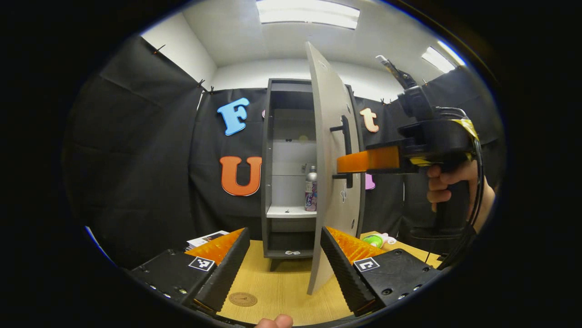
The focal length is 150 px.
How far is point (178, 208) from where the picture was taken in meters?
0.70

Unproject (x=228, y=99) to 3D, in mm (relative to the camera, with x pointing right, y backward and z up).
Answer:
(-509, -1032, 624)

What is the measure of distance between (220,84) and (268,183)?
141.6 cm

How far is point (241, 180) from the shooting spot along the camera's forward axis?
89.3 centimetres

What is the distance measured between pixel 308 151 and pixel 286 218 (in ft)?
1.36

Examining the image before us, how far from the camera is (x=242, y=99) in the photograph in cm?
104.9

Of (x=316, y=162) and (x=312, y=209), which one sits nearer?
(x=312, y=209)

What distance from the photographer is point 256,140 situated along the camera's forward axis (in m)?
0.99

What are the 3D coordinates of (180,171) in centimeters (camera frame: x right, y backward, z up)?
(-73.1, -77.4, -5.2)

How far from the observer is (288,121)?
79.4 centimetres

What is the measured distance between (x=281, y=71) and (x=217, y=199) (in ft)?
4.98

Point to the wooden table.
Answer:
(282, 287)

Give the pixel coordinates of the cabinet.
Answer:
(268, 181)

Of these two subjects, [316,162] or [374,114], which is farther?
[374,114]

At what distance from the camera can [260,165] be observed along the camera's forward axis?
927mm

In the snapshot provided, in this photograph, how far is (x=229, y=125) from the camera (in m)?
0.99

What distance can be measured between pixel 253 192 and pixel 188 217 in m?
0.52

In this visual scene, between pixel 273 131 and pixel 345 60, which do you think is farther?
pixel 345 60

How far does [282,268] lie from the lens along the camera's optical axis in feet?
1.63
